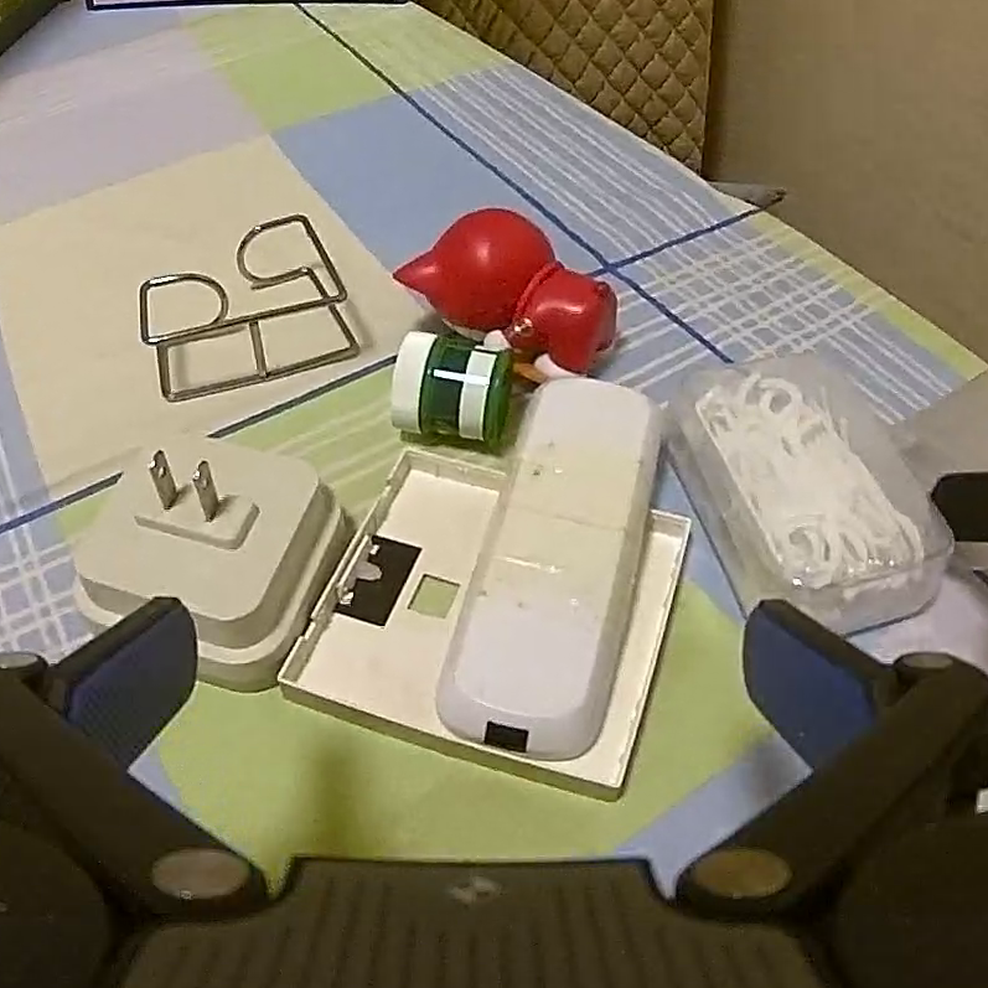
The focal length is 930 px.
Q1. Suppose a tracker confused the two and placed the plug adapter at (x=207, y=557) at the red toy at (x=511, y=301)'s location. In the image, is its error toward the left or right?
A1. right

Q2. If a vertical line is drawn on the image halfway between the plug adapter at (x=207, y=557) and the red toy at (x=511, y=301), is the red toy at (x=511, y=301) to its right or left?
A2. right

